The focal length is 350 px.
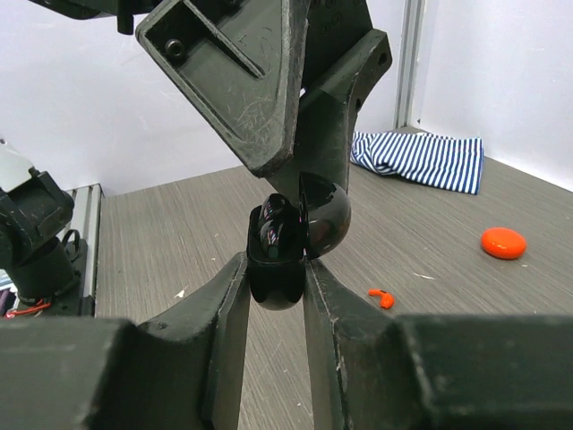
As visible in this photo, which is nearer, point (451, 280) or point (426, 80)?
point (451, 280)

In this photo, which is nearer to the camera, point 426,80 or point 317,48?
point 317,48

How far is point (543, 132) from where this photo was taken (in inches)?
23.27

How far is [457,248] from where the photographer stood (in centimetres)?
45.4

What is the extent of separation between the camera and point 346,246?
1.560 feet

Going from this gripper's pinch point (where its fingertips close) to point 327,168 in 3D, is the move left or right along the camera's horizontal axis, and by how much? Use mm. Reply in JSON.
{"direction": "right", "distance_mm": 22}

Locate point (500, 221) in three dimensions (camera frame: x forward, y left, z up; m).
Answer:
(0.496, -0.312, -0.004)

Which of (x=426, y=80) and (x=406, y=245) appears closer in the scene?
(x=406, y=245)

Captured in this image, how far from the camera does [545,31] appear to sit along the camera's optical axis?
55.1 cm

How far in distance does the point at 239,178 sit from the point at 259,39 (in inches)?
21.78

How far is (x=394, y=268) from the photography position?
0.434 metres

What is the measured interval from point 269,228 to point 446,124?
2.567 feet

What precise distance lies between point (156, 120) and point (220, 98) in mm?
607

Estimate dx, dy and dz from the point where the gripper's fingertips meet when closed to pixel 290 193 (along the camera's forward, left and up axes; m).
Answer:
(0.008, -0.006, 0.029)

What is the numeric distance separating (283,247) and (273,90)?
5.2 centimetres

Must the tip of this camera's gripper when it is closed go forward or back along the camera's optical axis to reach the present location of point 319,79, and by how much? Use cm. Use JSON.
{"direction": "forward", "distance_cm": 3.5}

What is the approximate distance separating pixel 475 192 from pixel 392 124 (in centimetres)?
38.8

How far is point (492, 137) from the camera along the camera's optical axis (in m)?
0.681

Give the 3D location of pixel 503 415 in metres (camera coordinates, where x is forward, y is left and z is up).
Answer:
(0.029, -0.018, -0.016)

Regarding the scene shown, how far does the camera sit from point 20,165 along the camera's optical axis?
0.354 meters

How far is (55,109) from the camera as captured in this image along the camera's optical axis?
0.602 meters

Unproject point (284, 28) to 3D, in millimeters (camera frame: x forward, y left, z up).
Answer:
(121, -1, 66)

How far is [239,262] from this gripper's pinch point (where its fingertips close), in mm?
22

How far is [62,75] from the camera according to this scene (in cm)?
58.1

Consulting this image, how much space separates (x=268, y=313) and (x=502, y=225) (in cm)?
35.2

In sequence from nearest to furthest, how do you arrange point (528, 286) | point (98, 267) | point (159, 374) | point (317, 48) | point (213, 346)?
point (159, 374)
point (213, 346)
point (317, 48)
point (528, 286)
point (98, 267)

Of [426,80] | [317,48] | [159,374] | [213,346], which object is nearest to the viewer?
[159,374]
